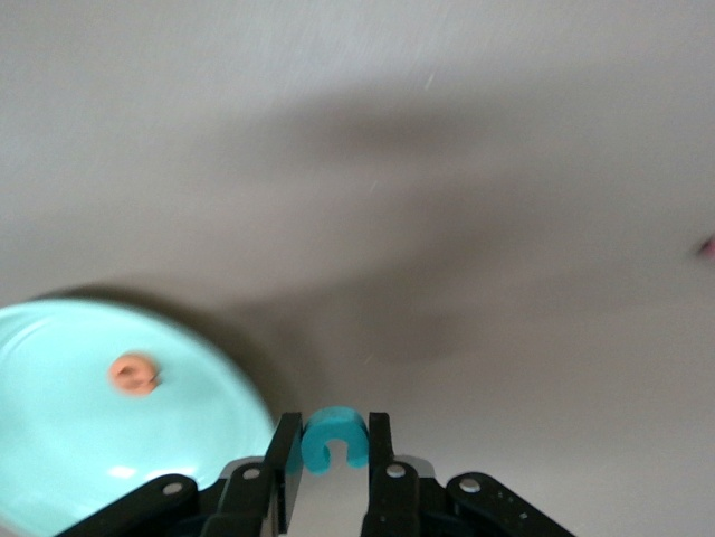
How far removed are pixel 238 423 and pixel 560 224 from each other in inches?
8.24

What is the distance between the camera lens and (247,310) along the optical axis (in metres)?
0.23

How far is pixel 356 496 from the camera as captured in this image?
293mm

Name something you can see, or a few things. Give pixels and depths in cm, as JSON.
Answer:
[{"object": "green plate", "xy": [67, 471], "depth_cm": 27.9}]

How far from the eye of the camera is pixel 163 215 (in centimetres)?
21.5

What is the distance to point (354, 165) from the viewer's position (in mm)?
203

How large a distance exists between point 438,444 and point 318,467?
0.14 meters

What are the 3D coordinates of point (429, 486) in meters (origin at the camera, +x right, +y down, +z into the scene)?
(0.019, 0.058, 0.118)

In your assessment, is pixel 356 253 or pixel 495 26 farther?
pixel 356 253

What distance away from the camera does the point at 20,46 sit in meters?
0.19

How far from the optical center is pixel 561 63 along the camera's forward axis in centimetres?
18.3

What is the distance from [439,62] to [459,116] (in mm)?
25

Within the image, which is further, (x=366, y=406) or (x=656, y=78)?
(x=366, y=406)

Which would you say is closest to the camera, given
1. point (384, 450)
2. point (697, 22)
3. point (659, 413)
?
point (384, 450)

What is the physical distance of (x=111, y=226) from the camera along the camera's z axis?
0.714 feet

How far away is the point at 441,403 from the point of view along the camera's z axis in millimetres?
259

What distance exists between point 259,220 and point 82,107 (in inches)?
3.67

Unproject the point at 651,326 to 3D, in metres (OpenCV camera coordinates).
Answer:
(0.159, 0.029, 0.234)
